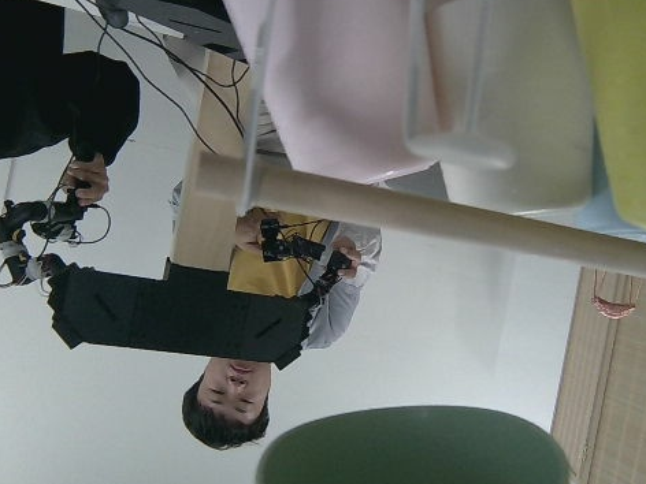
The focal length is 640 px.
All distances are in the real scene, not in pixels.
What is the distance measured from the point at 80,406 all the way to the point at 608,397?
4.932 feet

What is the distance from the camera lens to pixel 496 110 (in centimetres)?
24.9

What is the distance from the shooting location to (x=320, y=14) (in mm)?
266

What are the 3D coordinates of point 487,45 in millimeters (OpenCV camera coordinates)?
(67, -79, 252)

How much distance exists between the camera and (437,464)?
17.8 cm

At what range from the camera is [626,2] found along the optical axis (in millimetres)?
188

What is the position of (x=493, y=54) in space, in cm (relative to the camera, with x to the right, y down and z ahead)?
(6.8, -7.6, 25.1)

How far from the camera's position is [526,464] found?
0.539 feet

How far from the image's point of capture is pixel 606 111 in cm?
20.3

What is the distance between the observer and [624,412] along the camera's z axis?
1587mm

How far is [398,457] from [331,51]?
16.7 cm

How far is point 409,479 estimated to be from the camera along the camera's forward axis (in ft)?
0.581

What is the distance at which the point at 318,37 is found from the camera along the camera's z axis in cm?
26.7

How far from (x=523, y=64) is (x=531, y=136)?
0.029m

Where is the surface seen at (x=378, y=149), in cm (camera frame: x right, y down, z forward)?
(2.3, -3.9, 26.8)
